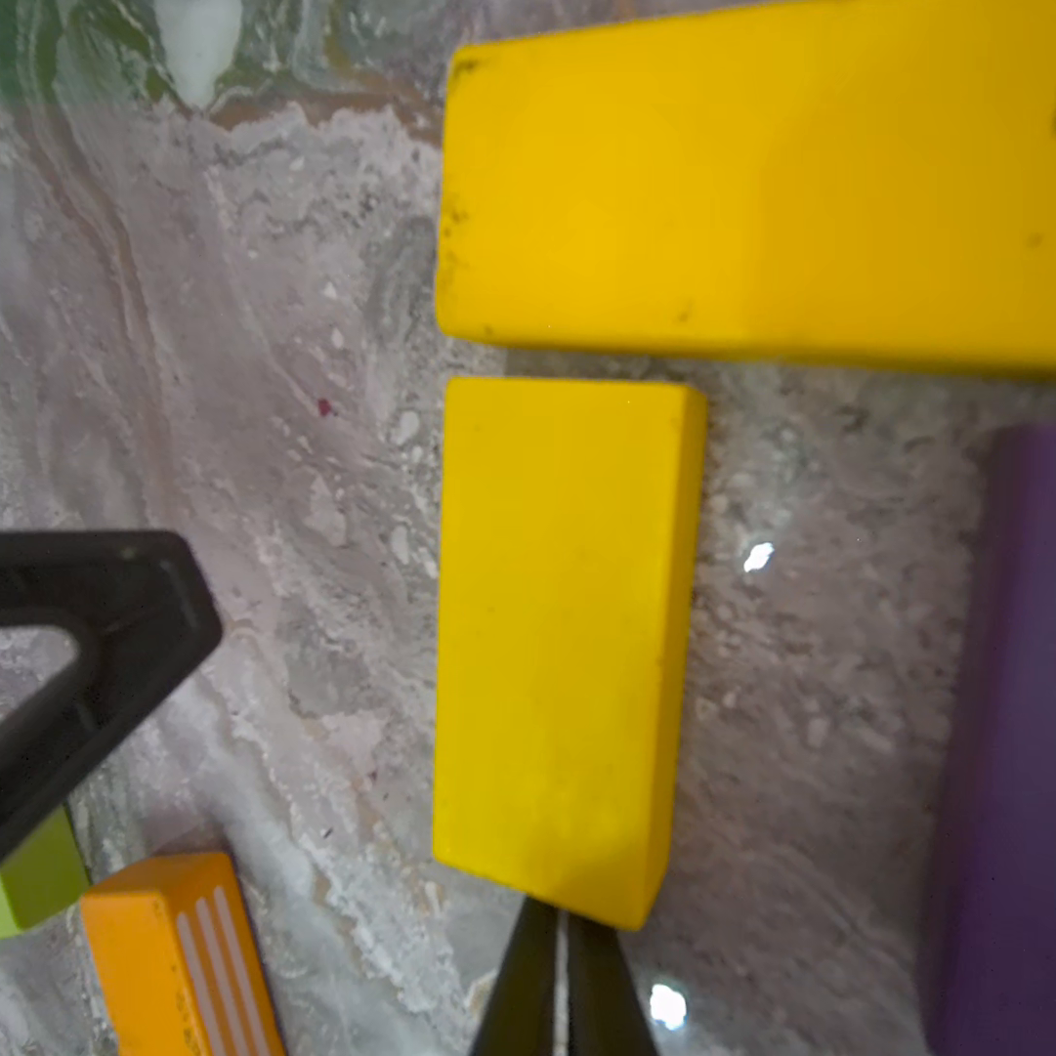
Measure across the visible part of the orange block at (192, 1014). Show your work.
Real size ≈ 3.0 cm
Endpoints: (117, 1036), (269, 993)
Size in the image = √((269 − 117)² + (1036 − 993)²) = 158 px
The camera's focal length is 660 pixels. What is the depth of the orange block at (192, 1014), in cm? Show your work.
Depth = focal length × real size / size in the image = 660 × 3.0 / 158 = 12.5 cm
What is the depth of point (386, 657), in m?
0.108
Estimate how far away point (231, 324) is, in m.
0.113
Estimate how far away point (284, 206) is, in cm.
10.5
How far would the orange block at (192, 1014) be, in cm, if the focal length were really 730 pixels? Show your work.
Depth = focal length × real size / size in the image = 730 × 3.0 / 158 = 13.9 cm
